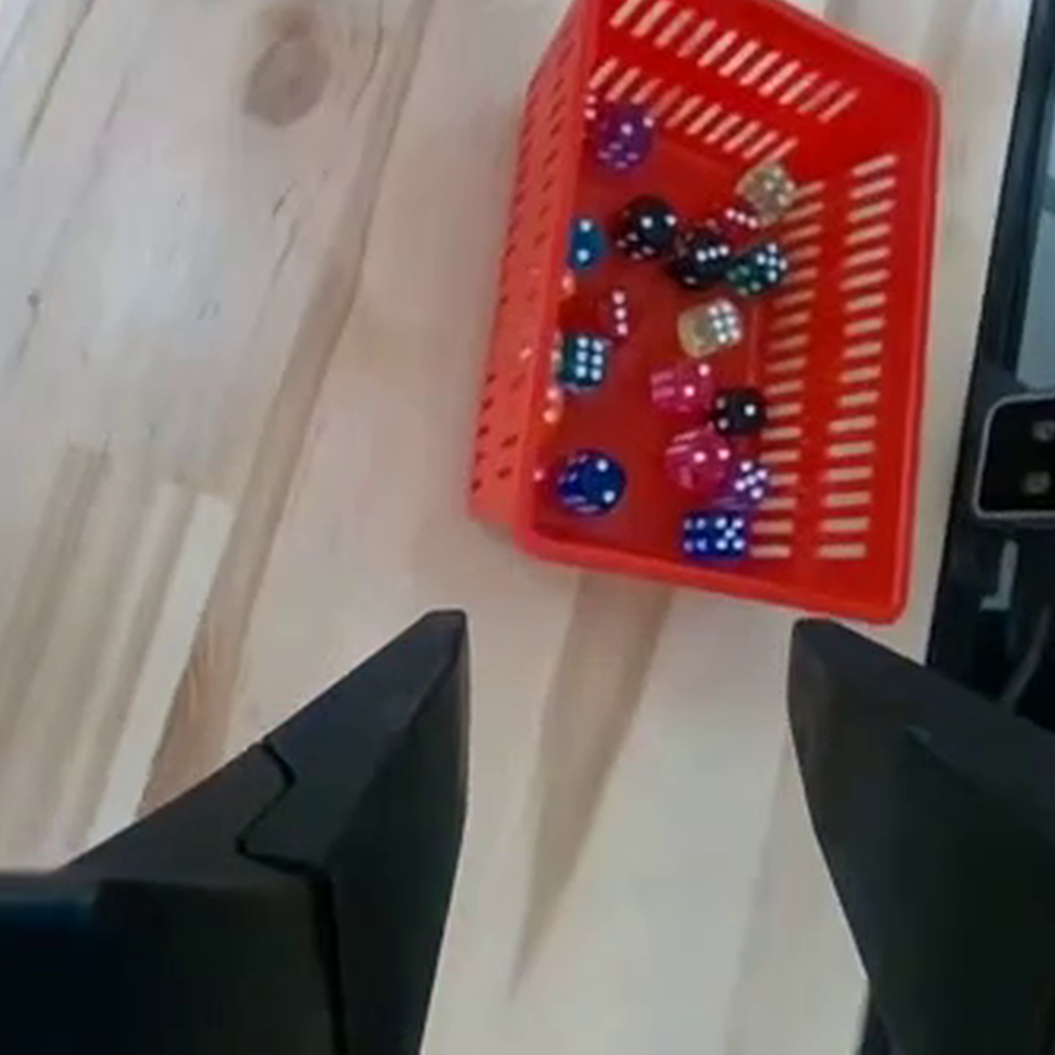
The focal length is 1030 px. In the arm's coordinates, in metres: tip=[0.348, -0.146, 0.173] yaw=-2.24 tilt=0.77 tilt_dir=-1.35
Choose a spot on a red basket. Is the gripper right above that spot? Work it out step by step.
Red basket: at (761, 87)
Spot straight below the gripper: (233, 703)
Error right in the image ≈ 0.121 m
Error up in the image ≈ 0.170 m
Image right, in the arm's axes = (cos(yaw), sin(yaw)) = (cos(-2.24), sin(-2.24)) = (-0.620, -0.784)
Image up, in the arm's axes = (-sin(yaw), cos(yaw)) = (0.784, -0.620)
Move = error right × image right + error up × image up = 0.121 × (-0.620, -0.784) + 0.170 × (0.784, -0.620) = (0.058, -0.200) m
New position = tip + move = (0.348, -0.146) + (0.058, -0.200) = (0.406, -0.346) m
Distance to move = √(0.058² + (-0.200)²) = 0.208 m
Lined up (within 0.02 m)? 0.208 ≥ 0.02, so no
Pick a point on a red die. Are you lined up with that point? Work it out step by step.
Red die: at (698, 451)
Spot straight below the gripper: (233, 703)
Error right in the image ≈ 0.120 m
Error up in the image ≈ 0.071 m
Image right, in the arm's axes = (cos(yaw), sin(yaw)) = (cos(-2.24), sin(-2.24)) = (-0.620, -0.784)
Image up, in the arm's axes = (-sin(yaw), cos(yaw)) = (0.784, -0.620)
Move = error right × image right + error up × image up = 0.120 × (-0.620, -0.784) + 0.071 × (0.784, -0.620) = (-0.019, -0.138) m
New position = tip + move = (0.348, -0.146) + (-0.019, -0.138) = (0.329, -0.284) m
Distance to move = √((-0.019)² + (-0.138)²) = 0.139 m
Lined up (within 0.02 m)? 0.139 ≥ 0.02, so no
